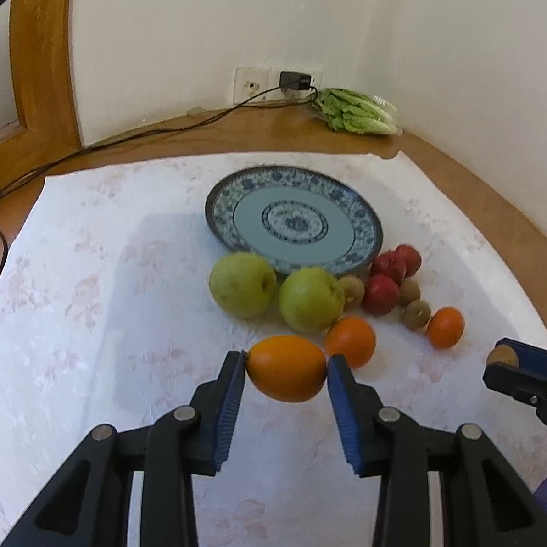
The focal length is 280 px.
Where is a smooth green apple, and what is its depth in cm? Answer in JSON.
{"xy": [242, 282], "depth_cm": 17.7}
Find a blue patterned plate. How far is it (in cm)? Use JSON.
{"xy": [298, 218], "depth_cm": 27.9}
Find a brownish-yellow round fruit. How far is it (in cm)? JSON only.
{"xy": [408, 288], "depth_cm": 22.7}
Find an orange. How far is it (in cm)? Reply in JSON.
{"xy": [352, 338], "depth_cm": 17.3}
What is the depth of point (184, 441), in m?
0.069
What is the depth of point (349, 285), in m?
0.211
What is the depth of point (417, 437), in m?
0.066
